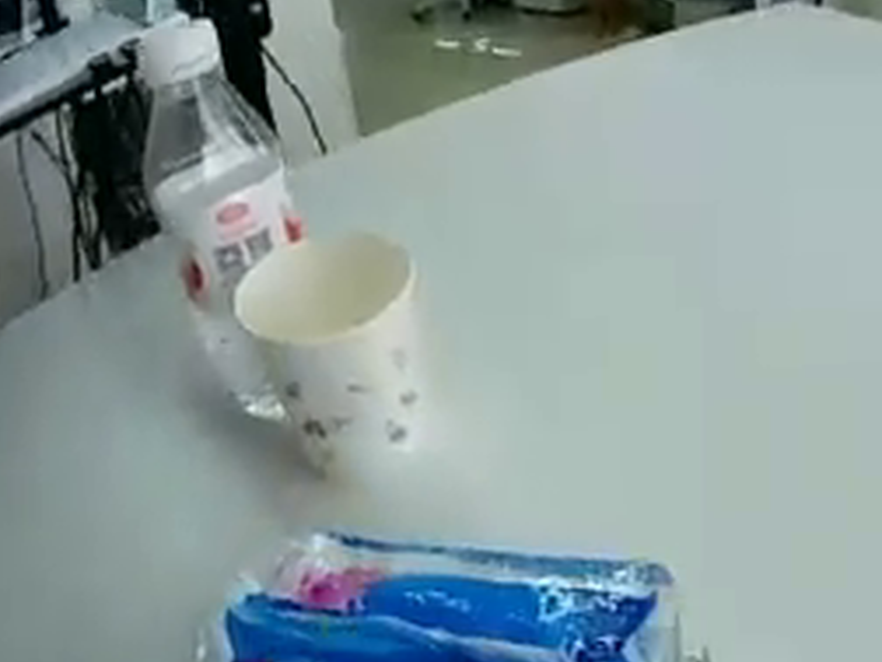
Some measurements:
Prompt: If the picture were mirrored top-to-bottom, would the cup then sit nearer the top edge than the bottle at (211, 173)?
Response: Yes.

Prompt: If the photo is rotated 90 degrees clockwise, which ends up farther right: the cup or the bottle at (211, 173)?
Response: The bottle.

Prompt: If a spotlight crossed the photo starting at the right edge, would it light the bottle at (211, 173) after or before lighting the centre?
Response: After.

